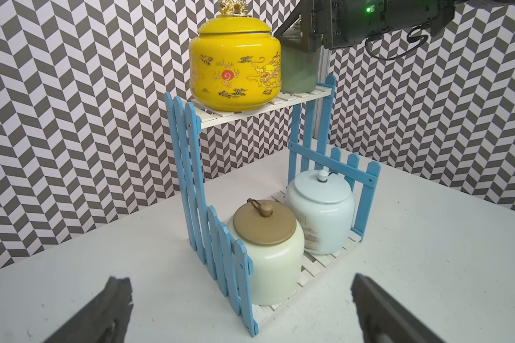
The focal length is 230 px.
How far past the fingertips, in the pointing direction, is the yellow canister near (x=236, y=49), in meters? About 0.227 m
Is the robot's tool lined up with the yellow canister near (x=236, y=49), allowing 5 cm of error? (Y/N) N
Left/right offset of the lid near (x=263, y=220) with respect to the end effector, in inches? Right 2.2 in
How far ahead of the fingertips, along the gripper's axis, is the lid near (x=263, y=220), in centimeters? About 21.3 cm
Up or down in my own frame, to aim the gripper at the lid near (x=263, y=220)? Down
